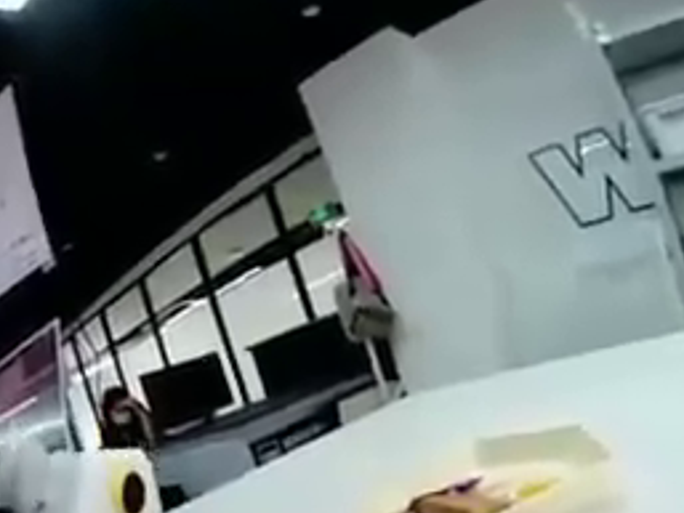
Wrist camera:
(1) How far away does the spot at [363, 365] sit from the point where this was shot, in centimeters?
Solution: approximately 310.0 centimeters
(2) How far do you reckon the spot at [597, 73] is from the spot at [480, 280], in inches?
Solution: approximately 49.3 inches
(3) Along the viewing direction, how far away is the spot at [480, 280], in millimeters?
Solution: approximately 2702 millimeters
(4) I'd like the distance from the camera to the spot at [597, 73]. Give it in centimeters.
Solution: approximately 250.7 centimeters
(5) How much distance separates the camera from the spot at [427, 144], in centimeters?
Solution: approximately 285.3 centimeters
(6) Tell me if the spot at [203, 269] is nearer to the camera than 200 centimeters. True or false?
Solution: false
